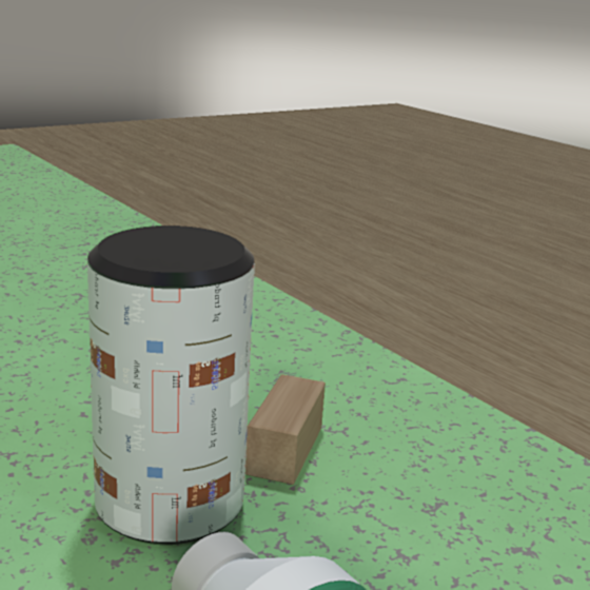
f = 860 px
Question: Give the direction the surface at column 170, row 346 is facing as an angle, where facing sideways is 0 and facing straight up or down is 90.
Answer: 0 deg

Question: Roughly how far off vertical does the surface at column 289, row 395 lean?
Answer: 90 deg

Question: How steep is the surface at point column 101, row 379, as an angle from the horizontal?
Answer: 90 deg

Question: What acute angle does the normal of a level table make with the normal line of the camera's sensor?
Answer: 68 deg

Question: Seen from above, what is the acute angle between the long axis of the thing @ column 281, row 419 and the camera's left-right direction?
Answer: 75 deg

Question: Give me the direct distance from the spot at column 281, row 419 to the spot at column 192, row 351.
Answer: 9.6 centimetres

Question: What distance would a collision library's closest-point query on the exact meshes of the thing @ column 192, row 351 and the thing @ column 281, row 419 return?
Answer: 0.8 centimetres

